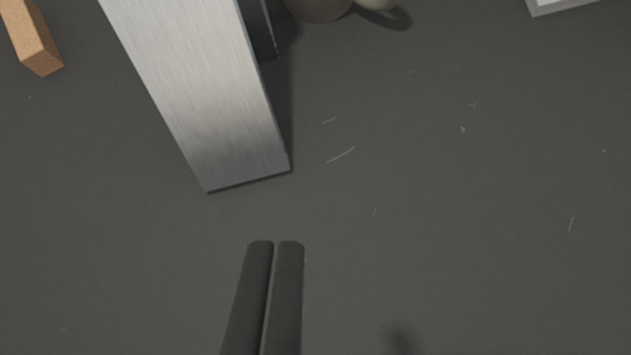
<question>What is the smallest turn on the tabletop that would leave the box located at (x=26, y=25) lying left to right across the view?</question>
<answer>60°</answer>
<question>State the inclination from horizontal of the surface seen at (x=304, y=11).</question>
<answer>82°</answer>
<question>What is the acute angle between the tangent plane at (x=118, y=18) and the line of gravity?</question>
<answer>28°</answer>
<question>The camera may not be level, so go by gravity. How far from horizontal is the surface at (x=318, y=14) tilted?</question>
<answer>82°</answer>
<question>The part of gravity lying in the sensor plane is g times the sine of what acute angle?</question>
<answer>17°</answer>
